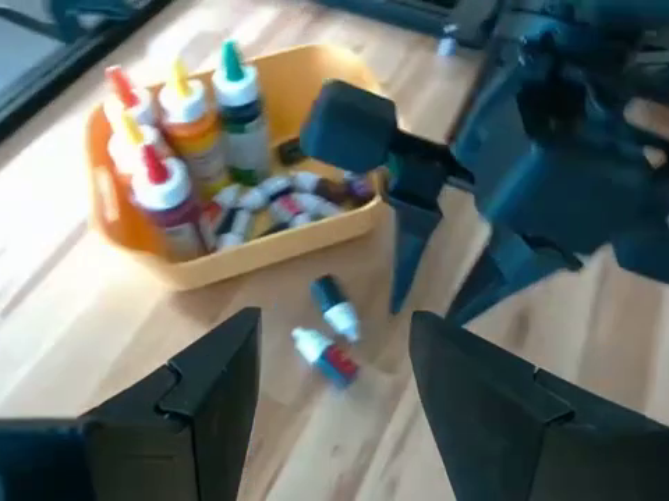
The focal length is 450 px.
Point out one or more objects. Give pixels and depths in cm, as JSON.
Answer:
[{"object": "orange-yellow tray", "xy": [258, 245], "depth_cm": 30.2}]

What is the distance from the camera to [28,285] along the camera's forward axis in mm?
323

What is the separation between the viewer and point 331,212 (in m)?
0.347

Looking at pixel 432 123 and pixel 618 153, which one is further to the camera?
pixel 432 123

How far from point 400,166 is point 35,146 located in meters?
0.364

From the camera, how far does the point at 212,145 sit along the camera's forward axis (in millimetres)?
320

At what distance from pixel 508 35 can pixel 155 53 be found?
398 millimetres

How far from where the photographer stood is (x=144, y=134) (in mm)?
266

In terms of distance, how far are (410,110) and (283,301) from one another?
0.743 feet

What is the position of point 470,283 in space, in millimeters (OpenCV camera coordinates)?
(76, 19, 261)

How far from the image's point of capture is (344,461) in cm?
26.8

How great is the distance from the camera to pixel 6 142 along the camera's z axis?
1.317 feet

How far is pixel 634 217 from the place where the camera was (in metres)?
0.160

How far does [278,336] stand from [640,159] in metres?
0.225

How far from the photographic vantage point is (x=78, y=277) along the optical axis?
0.328 metres

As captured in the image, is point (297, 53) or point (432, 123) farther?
point (432, 123)

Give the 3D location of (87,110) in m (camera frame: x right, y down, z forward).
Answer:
(-0.243, -0.138, 0.425)

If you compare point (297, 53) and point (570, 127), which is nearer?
point (570, 127)
